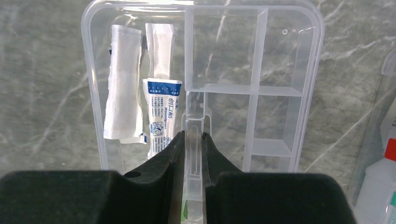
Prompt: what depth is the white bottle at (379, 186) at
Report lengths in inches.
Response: Roughly 7.5in

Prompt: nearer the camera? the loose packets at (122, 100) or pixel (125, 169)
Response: The loose packets at (122, 100)

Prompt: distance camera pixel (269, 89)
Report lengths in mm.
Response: Roughly 221mm

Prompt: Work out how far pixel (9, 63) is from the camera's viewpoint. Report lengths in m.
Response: Roughly 0.268m

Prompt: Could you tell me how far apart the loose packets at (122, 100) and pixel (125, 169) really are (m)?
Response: Roughly 0.144m

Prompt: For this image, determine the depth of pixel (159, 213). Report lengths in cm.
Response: Roughly 6.1cm

